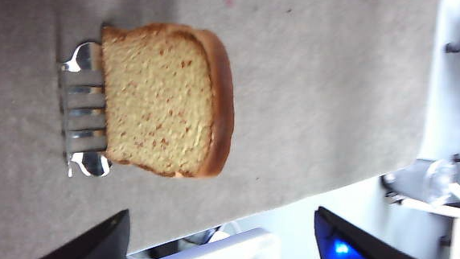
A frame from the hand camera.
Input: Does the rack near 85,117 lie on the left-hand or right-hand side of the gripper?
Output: left
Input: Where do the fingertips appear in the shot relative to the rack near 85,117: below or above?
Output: below
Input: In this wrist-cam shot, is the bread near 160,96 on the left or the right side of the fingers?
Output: left
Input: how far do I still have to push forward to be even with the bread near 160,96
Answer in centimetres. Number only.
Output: 14.6
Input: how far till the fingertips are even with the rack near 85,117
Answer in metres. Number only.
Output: 0.194
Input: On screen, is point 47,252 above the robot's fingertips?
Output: no
